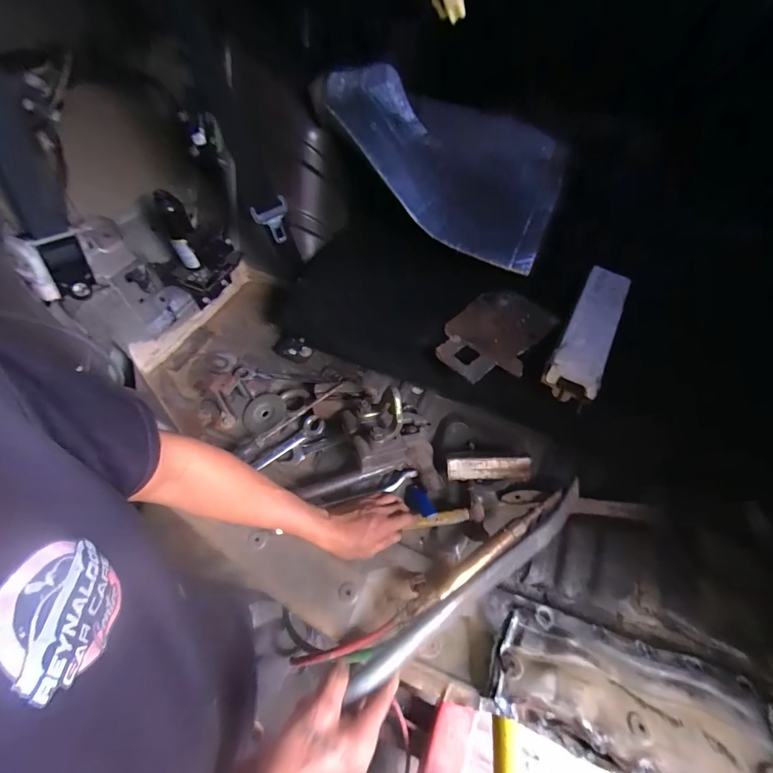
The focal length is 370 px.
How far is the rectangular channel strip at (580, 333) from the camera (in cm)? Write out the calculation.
Opposite edges: (613, 272), (562, 401)
Physical size ≈ 25.9 cm
Apparent size = √((613 - 562)² + (401 - 272)²) = 139 px
Distance from the camera = focal length × physical size / apparent size = 370 × 25.9 / 139 = 68.9 cm
